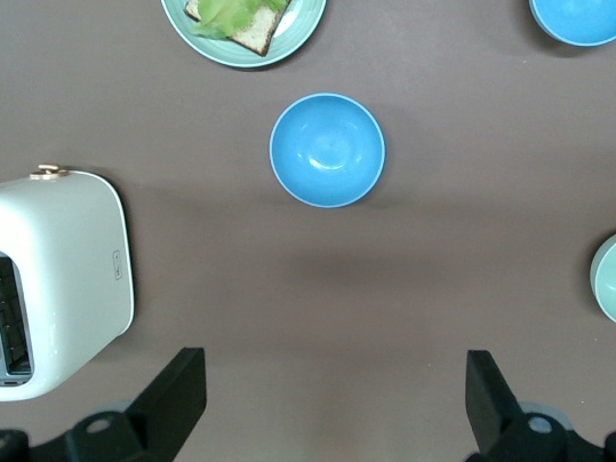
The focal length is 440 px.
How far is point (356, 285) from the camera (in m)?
0.604
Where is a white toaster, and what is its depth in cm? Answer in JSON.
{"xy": [63, 267], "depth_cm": 46.4}
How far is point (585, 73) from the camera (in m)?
0.547
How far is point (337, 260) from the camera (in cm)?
59.8
